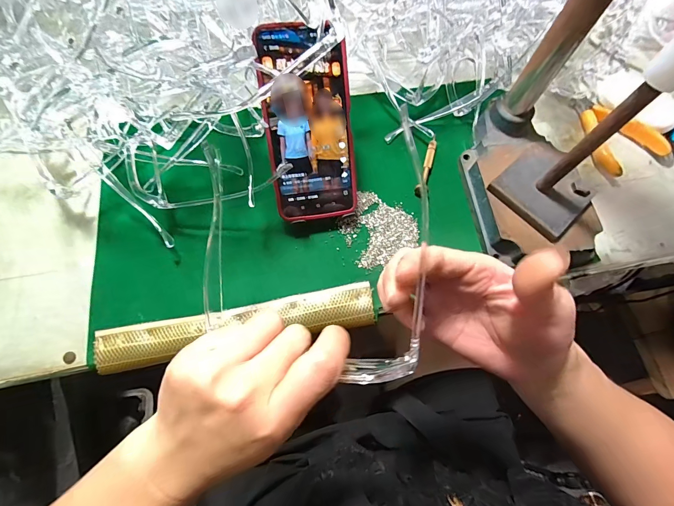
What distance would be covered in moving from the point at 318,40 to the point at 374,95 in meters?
0.155

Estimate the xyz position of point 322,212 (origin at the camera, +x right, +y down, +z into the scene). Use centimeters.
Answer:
(-1.5, -4.1, 33.2)

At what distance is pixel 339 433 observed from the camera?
17.02 inches

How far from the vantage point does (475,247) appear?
1.127 ft

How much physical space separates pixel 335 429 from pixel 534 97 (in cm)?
46.2

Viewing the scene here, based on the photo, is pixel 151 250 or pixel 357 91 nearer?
pixel 151 250

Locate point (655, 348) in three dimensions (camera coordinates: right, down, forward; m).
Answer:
(0.621, 0.185, 0.635)

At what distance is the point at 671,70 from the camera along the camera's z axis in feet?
0.655

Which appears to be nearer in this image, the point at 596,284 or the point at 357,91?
the point at 357,91

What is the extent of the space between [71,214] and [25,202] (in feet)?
0.179

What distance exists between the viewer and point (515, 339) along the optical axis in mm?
211

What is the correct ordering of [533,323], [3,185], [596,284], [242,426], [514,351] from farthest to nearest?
[596,284] > [3,185] > [514,351] > [533,323] > [242,426]

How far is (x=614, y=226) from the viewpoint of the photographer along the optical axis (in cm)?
36.7

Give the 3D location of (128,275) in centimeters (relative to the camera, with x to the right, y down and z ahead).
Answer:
(-20.5, 2.3, 32.1)

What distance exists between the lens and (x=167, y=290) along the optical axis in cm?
31.9

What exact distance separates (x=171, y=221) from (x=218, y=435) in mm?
242

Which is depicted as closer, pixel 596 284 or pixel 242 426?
pixel 242 426

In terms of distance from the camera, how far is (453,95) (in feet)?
1.320

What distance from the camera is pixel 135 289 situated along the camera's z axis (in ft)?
1.036

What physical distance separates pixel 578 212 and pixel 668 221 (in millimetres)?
146

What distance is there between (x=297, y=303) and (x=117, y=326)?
0.167 m

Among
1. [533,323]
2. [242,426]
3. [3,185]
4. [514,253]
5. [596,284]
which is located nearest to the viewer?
[242,426]

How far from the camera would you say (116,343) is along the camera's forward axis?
29.6cm
